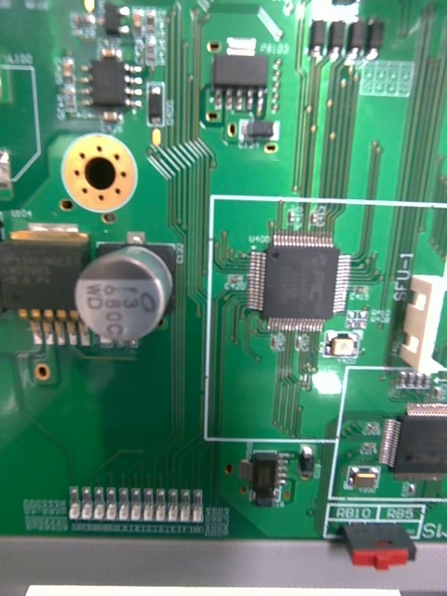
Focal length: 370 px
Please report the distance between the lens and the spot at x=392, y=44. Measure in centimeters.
4.3 cm

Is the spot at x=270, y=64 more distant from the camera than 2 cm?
yes

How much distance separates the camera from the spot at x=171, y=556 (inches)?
2.4 in

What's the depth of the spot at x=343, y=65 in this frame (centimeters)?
4.4 cm

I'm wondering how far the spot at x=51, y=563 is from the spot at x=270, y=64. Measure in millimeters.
84 mm

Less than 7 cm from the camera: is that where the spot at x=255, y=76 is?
yes

